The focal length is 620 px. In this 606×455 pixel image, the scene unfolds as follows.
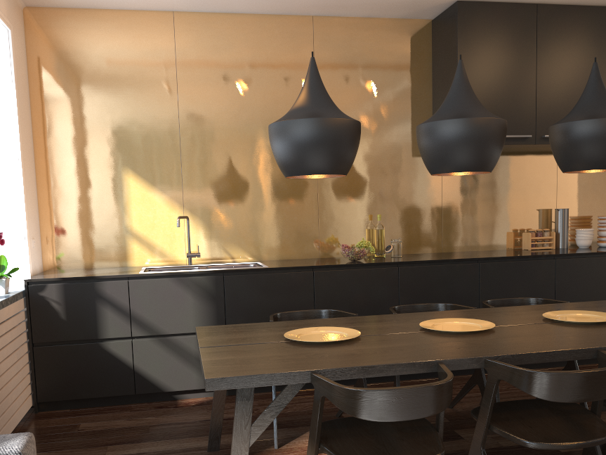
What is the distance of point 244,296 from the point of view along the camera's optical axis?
425 cm

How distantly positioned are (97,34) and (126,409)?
2.72 metres

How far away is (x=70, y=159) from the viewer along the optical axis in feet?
15.4

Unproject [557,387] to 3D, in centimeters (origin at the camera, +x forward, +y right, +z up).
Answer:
(214, 89, -56)

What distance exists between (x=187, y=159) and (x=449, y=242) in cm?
228

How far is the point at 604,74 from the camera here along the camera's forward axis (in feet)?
16.5

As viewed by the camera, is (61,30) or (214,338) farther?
(61,30)

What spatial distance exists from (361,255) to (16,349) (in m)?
2.41

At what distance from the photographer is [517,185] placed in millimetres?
5417

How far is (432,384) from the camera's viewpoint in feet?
6.67

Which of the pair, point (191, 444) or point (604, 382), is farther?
point (191, 444)

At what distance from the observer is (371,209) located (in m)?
5.16

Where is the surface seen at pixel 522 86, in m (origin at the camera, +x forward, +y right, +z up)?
(4.89, 1.69, 1.08)

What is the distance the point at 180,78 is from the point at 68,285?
1.81 meters

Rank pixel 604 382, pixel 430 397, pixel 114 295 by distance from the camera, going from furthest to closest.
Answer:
pixel 114 295
pixel 604 382
pixel 430 397

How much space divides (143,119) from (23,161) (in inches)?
36.7

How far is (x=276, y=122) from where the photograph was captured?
8.83 ft

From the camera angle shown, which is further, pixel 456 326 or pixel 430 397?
pixel 456 326

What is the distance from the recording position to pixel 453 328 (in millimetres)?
2945

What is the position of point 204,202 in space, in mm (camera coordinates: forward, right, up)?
(4885, -768, 189)

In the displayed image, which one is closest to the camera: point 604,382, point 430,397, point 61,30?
point 430,397

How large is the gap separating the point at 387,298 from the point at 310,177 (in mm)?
1774

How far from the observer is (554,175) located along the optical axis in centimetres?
549
